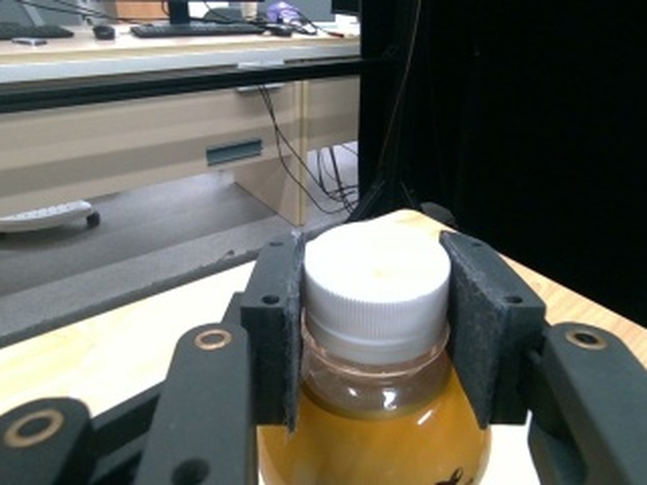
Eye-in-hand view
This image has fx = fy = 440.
Input: Report the depth value at the spot at pixel (178,37).
A: 84 cm
B: 145 cm
Output: B
Input: Distance of the spot at pixel (170,47) from the lens?
A: 61 cm
B: 128 cm
C: 88 cm
Output: B
Input: Compare the depth of the spot at pixel (55,59) and the spot at pixel (259,207); which is closer to the camera?
A: the spot at pixel (55,59)
B: the spot at pixel (259,207)
Output: A
Input: Can you tell how far the spot at pixel (538,197) is from the camera?
A: 47 cm
B: 81 cm
C: 140 cm
D: 240 cm
Output: C
Input: Tell me how far into the scene the spot at pixel (500,37) sits, measured from the camera.
A: 20 cm
B: 135 cm
C: 72 cm
D: 38 cm
Output: B
Input: Check whether the distance from the camera to the spot at pixel (96,43) exceeds 80 cm.
A: Yes
B: No
Output: A
Input: Determine the distance from the spot at pixel (96,43) to the spot at pixel (170,47).
A: 82 cm
B: 33 cm
C: 52 cm
D: 21 cm
Output: D
